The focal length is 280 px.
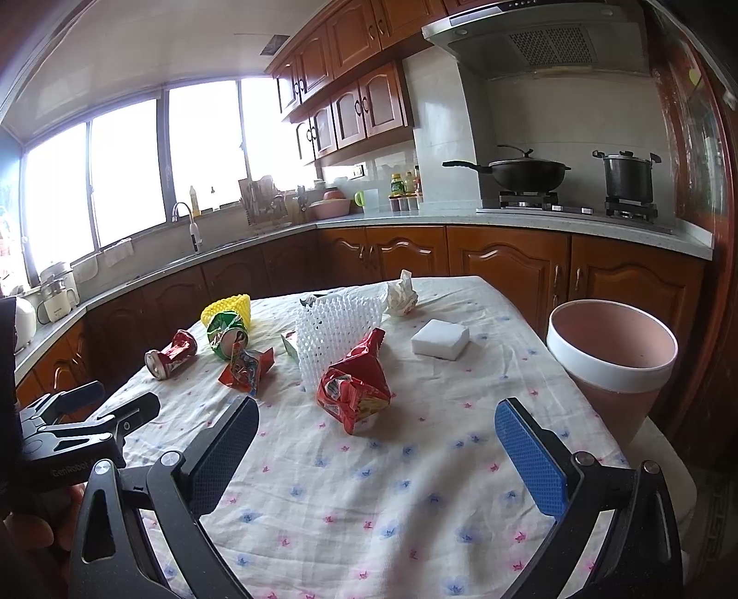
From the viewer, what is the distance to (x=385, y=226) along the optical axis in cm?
120.0

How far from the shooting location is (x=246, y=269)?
1.401m

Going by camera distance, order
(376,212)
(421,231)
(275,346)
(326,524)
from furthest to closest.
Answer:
(376,212) → (421,231) → (275,346) → (326,524)

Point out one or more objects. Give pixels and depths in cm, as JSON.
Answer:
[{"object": "pink bin", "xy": [614, 369], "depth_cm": 21.0}, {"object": "desk", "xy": [369, 507], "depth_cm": 16.6}]

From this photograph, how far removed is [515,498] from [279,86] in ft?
8.440

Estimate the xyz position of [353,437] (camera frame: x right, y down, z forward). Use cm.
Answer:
(-1.9, 10.6, 23.6)

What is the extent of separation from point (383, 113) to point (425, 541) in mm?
1646

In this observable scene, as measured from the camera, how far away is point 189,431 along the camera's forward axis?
0.250 meters

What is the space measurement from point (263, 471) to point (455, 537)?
16.1 centimetres

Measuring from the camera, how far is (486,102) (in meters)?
1.025

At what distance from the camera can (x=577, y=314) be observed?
1.193 ft

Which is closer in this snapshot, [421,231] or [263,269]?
[421,231]

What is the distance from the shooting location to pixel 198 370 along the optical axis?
0.381m

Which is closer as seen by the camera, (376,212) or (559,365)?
(559,365)

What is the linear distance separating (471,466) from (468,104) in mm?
1349

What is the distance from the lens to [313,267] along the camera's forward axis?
5.384 feet

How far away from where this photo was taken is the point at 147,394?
13.9 centimetres

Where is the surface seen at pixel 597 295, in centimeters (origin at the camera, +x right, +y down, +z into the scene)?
(64.8, -6.4, 64.1)
